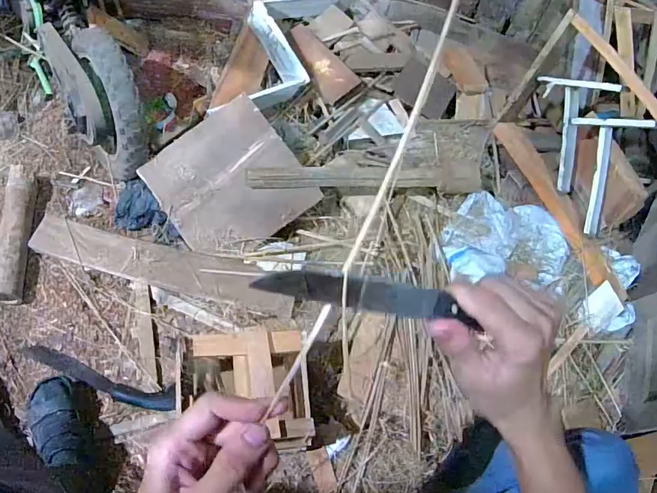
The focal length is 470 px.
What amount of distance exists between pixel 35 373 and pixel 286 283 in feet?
2.58

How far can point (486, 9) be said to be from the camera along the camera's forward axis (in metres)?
1.33

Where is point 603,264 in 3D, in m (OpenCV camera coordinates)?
(0.739, 0.074, 1.074)

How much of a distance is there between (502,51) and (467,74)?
0.755 ft

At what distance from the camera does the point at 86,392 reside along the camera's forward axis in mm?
756

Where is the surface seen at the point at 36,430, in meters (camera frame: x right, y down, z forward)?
(-0.471, 0.340, 0.635)

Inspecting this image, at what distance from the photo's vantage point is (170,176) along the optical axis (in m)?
0.93

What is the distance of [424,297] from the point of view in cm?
27.7

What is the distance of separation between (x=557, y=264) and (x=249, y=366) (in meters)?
0.81

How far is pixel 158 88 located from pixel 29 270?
56.2 cm

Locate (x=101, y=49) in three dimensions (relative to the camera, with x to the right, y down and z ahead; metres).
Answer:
(-0.449, -0.395, 0.791)

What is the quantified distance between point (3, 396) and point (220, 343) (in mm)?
460

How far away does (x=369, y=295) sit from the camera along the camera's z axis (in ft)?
0.87

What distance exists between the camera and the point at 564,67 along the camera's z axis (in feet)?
4.56

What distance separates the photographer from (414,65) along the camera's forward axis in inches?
50.21

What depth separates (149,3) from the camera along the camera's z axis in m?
1.19

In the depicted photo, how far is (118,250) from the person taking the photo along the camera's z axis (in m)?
0.90
